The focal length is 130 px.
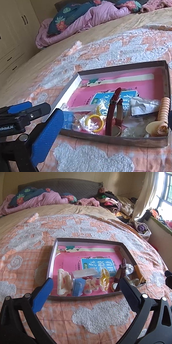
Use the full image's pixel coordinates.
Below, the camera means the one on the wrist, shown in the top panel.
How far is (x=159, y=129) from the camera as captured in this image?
0.166 m

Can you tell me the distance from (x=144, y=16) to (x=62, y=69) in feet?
2.913

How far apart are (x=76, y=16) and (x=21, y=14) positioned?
169.3 centimetres

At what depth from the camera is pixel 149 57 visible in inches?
16.00

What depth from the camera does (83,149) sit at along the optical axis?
0.256m

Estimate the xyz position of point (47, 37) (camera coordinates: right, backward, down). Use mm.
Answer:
(-553, -1632, -638)

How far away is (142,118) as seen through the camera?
8.83 inches

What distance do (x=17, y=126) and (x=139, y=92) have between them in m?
0.272

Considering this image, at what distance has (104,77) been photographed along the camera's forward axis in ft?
1.390

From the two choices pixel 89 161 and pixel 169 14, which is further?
pixel 169 14

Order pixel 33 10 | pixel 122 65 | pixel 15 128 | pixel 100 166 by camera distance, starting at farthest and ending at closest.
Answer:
pixel 33 10 → pixel 122 65 → pixel 100 166 → pixel 15 128

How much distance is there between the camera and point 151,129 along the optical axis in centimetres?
17.3

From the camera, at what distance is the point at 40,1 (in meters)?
2.345

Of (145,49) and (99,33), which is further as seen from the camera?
(99,33)

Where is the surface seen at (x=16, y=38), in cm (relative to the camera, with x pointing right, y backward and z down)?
(-146.3, -224.9, -89.2)

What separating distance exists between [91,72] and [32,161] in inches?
15.43

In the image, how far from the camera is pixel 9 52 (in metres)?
2.125

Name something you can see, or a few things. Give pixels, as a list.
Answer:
- coiled peach hair tie [163,113]
- brown-strapped watch [114,115]
